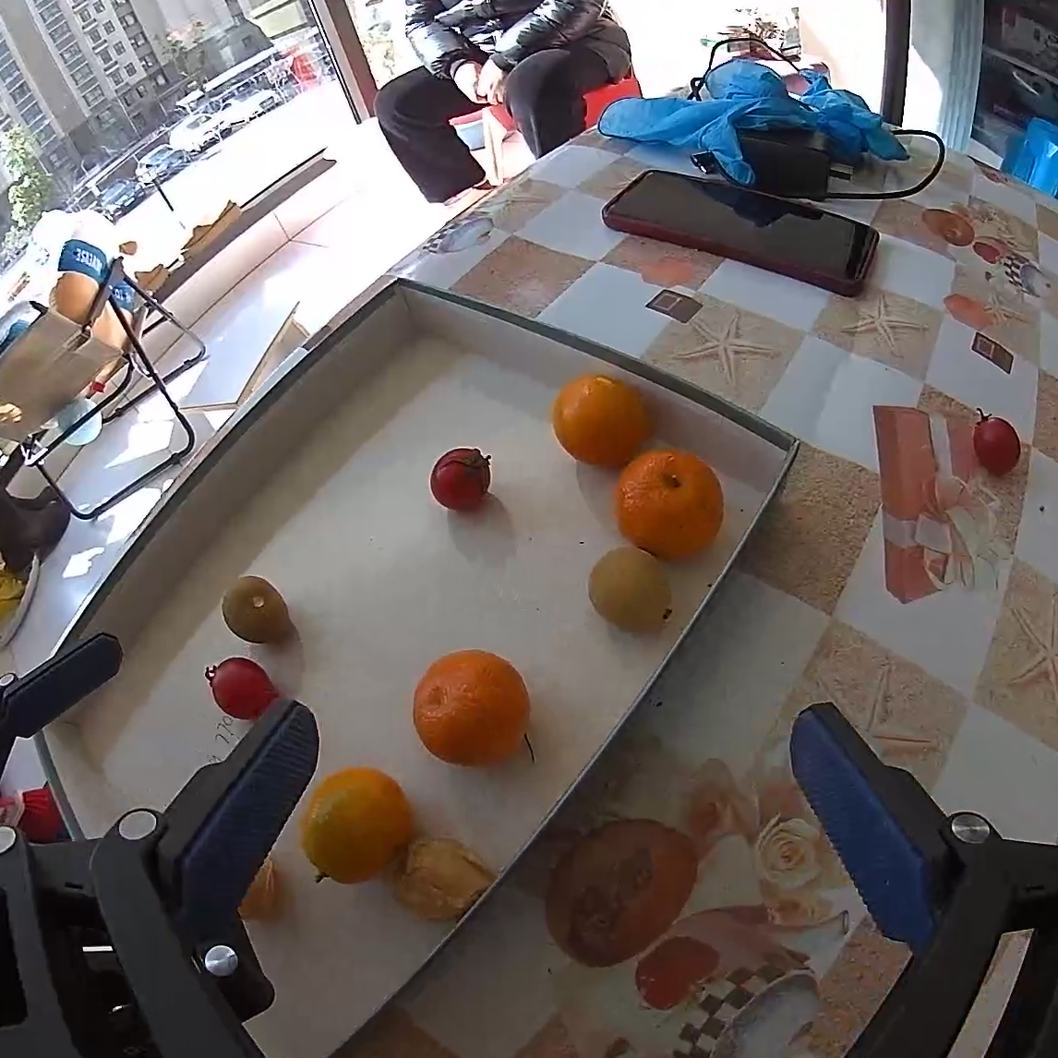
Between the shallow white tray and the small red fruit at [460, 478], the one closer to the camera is the small red fruit.
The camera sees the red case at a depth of twenty-five centimetres.
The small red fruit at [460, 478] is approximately two centimetres in width.
